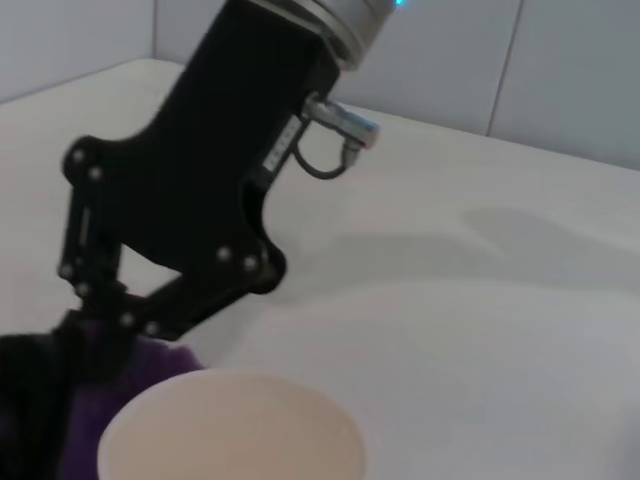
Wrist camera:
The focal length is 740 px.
With the point at <596, 281> set to zero depth, the point at <589, 141> sits at 26.1 centimeters.
The camera depth at the point at <327, 165> is 66.1 centimeters.
The depth gap between the point at <182, 170> and the farther point at <268, 203> is 31.1 centimeters.
The estimated depth of the point at <509, 447> from the camera is 35.9 centimeters.
